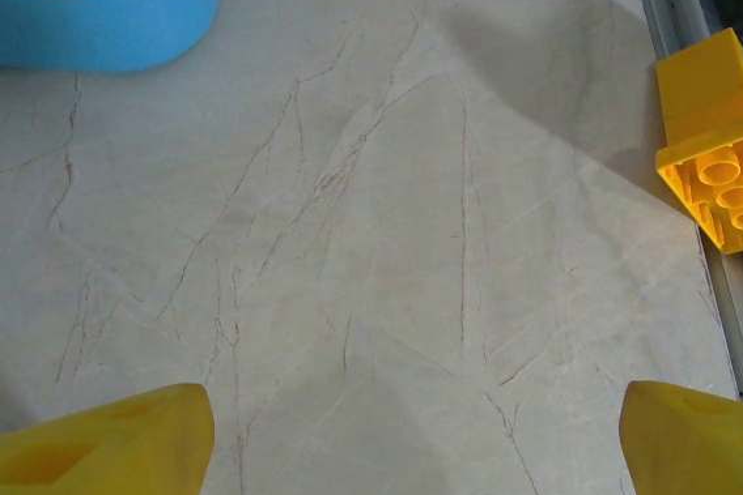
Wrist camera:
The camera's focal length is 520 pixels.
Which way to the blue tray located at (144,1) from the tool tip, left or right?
Easy: left.
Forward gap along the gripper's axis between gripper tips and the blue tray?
Looks like 121 mm.
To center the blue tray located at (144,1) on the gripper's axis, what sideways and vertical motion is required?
It's 92 mm left and 63 mm up.
